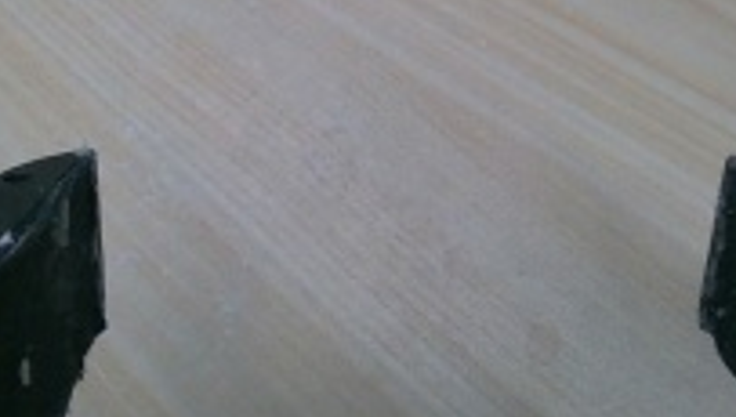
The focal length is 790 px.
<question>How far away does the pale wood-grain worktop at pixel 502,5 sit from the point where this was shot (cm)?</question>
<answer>17.6</answer>
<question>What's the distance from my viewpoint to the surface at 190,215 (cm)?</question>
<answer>15.0</answer>
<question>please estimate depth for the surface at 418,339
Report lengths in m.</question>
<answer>0.140</answer>
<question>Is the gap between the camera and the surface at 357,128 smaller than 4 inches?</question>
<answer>no</answer>
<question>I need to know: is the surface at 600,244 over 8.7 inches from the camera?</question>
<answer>no</answer>
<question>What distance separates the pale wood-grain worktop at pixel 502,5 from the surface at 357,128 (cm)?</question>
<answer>4.7</answer>
